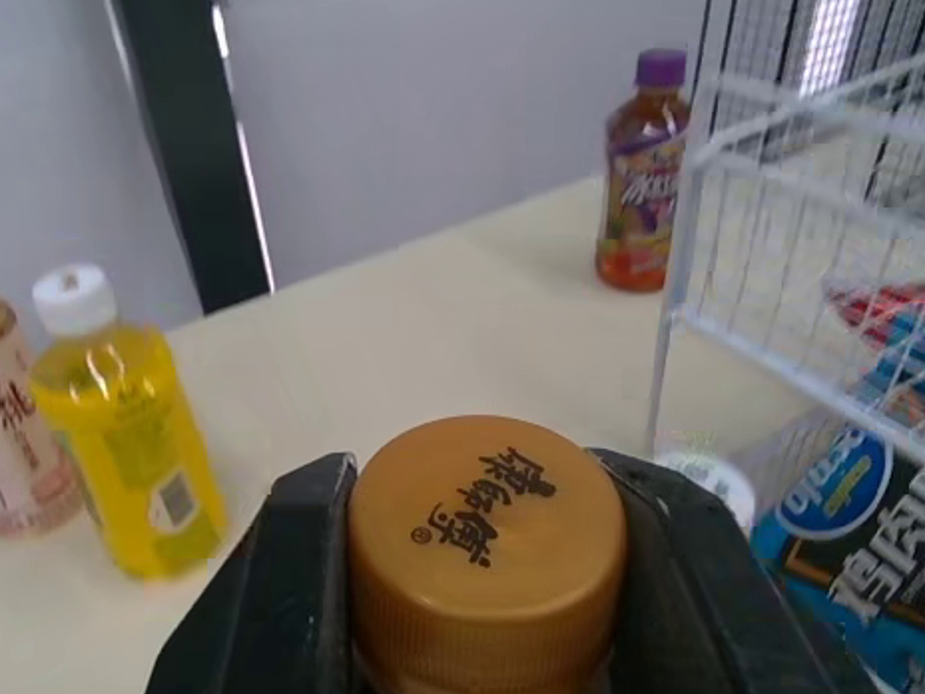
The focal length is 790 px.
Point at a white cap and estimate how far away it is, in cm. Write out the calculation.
Pixel: (72, 298)
Endpoints: (39, 313), (111, 289)
Size in pixels = sqrt((111 - 39)^2 + (313 - 289)^2) = 76 px
Real size ≈ 2.9 cm
Distance = focal length * real size / size in pixels = 790 * 2.9 / 76 = 30.1 cm
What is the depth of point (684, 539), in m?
0.072
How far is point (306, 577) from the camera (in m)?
0.068
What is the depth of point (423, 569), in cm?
7.5
